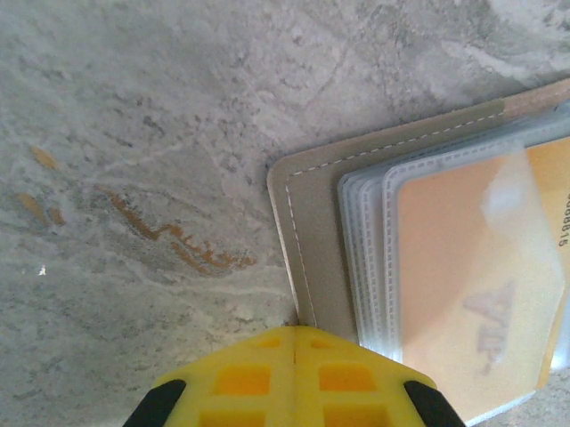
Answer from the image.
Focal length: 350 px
Align with the orange credit card located at x=472, y=294: left or right? -> right
Does the direction the gripper faces take it within 20 millimeters of the card holder located at x=312, y=241? (yes/no) -> no
In the gripper's frame of reference, is the orange credit card located at x=472, y=294 up or down from the jaws' axis, and how much in mm? -> 16 millimeters up
